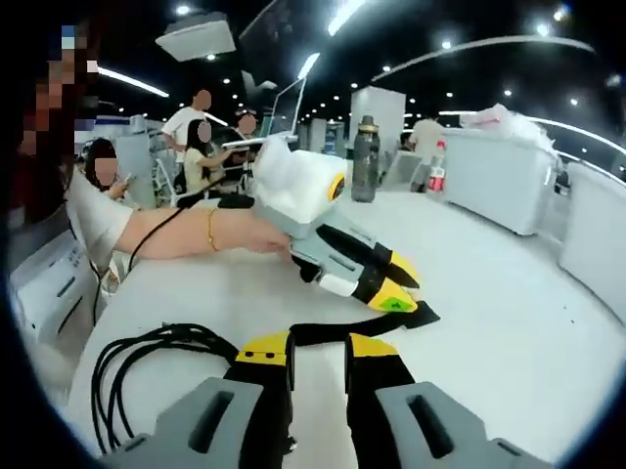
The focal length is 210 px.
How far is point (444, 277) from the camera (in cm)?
24.0
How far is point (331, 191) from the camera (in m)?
0.17
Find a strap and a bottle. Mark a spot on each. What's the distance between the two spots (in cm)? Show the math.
Strap: pixel (391, 320), depth ~ 17.6 cm
Bottle: pixel (364, 161), depth ~ 53.6 cm
Offset across the image ~ 28.4 cm
Depth offset = 53.6 - 17.6 = 36.0 cm
Distance = sqrt(offset across the image**2 + depth offset**2) = sqrt(28.4**2 + 36.0**2) = 45.9 cm
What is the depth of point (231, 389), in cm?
5.1
